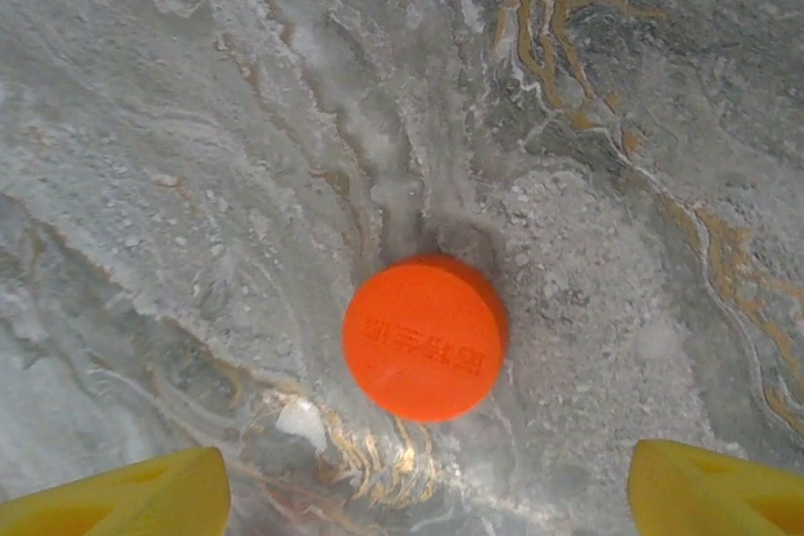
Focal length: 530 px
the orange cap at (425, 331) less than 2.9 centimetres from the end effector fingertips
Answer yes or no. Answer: no
